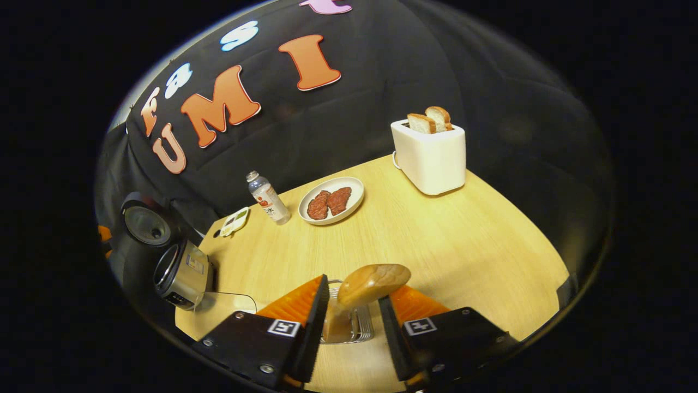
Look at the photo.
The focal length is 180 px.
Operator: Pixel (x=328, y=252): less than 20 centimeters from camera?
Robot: no
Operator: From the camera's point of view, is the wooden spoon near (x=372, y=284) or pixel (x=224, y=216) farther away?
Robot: Pixel (x=224, y=216) is the more distant one.
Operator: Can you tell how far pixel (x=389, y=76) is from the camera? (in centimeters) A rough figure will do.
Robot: That's 47 centimeters.
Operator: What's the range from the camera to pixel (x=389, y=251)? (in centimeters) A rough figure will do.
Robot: It's roughly 31 centimeters from the lens.
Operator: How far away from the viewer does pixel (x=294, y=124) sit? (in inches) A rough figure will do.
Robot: Depth: 23 inches.
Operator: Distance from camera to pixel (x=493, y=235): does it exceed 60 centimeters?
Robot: no
